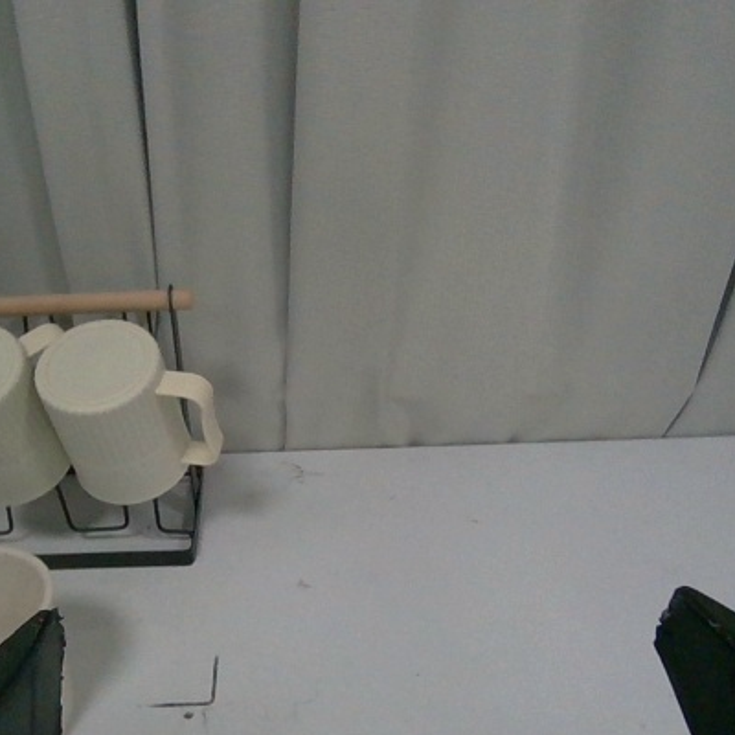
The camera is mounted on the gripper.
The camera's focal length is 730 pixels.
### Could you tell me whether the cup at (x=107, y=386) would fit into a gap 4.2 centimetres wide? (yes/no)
No.

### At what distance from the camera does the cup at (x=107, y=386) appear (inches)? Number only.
16.2

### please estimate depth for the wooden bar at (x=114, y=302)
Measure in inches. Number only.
18.8

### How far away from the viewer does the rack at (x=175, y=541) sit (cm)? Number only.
53.1

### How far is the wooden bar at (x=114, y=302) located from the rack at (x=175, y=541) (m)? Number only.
0.174

